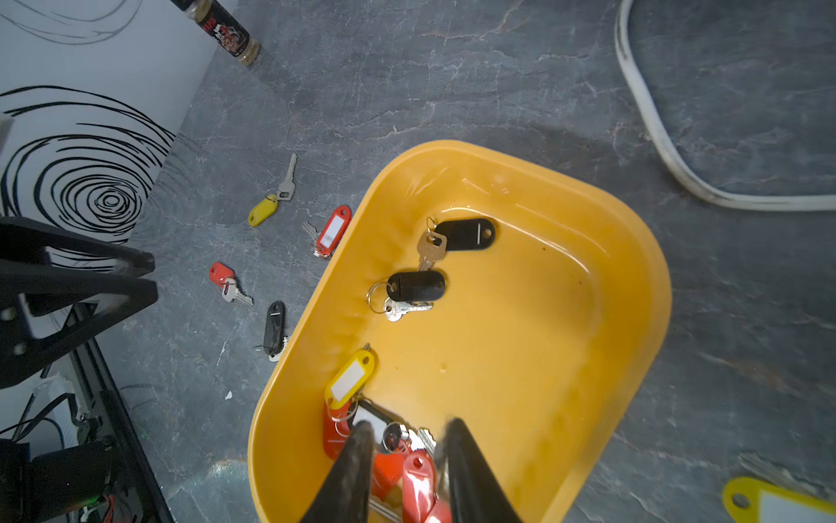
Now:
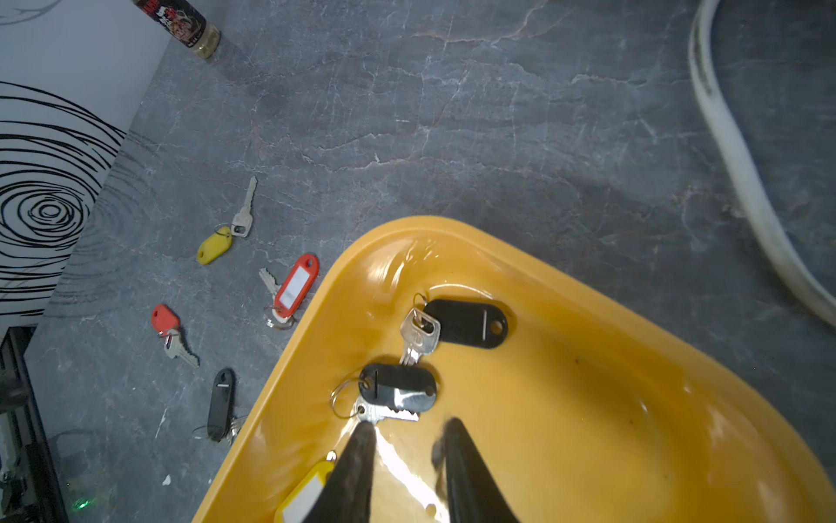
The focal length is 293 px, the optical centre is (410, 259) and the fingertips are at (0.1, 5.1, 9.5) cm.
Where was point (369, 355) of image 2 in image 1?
[394, 268]
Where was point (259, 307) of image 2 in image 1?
[303, 252]
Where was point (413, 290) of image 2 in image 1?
[425, 215]
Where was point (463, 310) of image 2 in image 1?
[463, 226]
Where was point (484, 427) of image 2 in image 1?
[479, 304]
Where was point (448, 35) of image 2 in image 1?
[447, 33]
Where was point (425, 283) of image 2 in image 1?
[435, 210]
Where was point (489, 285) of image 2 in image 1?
[481, 205]
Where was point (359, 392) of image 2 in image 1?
[387, 294]
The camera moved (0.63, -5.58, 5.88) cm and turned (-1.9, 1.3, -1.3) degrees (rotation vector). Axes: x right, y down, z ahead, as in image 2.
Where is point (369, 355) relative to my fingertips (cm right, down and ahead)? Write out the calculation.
Match in image 1: (394, 268)
Lens distortion: small
Without the rotation = (394, 268) rotated by (1.9, -1.3, 1.3) degrees = (387, 258)
Disparity in y = 258 − 355 = -97 px
Pixels from centre = 258 − 259 = -1 px
Depth = (focal length × move down − pixels from centre × move ahead) / disparity = (293 × (-5.58) − (-1) × 5.88) / (-97) = (-1634.94 − (-5.88)) / (-97) = -1629.06 / (-97) = 16.8 cm
Right of the camera ≈ -2.3 cm
Down from the camera ≈ 5.1 cm
From the fingertips = (right, down, depth) − fingertips = (-2.3, 5.1, 16.8) − (0.1, 5.1, 9.5) = (-2.4, 0.0, 7.3) cm
Between the fingers? no
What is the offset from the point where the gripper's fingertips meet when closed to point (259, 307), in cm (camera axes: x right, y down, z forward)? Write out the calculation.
Match in image 1: (303, 252)
Lens distortion: small
Without the rotation = (303, 252) rotated by (1.9, -1.3, 1.3) degrees = (296, 240)
Disparity in y = 240 − 307 = -67 px
Pixels from centre = 240 − 259 = -19 px
Depth = (focal length × move down − pixels from centre × move ahead) / disparity = (293 × (-5.58) − (-19) × 5.88) / (-67) = (-1634.94 − (-111.72)) / (-67) = -1523.22 / (-67) = 22.7 cm
Right of the camera ≈ -11.7 cm
Down from the camera ≈ 3.5 cm
From the fingertips = (right, down, depth) − fingertips = (-11.7, 3.5, 22.7) − (0.1, 5.1, 9.5) = (-11.8, -1.6, 13.2) cm
Between the fingers? no
